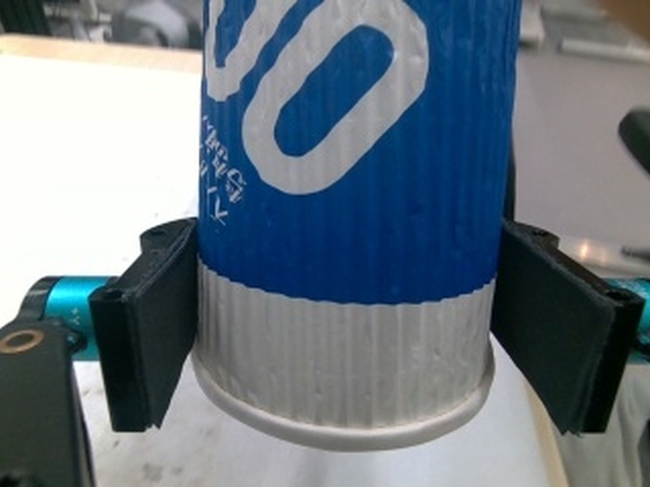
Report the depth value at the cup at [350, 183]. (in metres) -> 0.07 m
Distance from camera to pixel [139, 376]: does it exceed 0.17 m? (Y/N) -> N
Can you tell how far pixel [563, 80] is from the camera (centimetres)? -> 225 cm
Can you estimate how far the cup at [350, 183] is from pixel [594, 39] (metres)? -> 3.37 m
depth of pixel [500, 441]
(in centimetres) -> 20 cm
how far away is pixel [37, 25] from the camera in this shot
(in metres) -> 1.10 m
